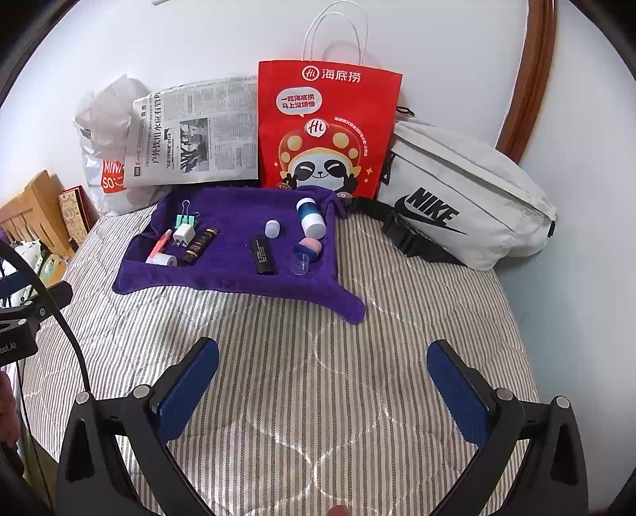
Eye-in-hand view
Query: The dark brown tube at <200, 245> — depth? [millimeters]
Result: 360 mm
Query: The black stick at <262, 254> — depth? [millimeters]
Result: 356 mm
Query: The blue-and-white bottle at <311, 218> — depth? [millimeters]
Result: 383 mm
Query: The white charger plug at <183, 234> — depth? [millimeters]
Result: 353 mm
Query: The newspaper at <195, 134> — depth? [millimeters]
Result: 356 mm
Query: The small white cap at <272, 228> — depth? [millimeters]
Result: 383 mm
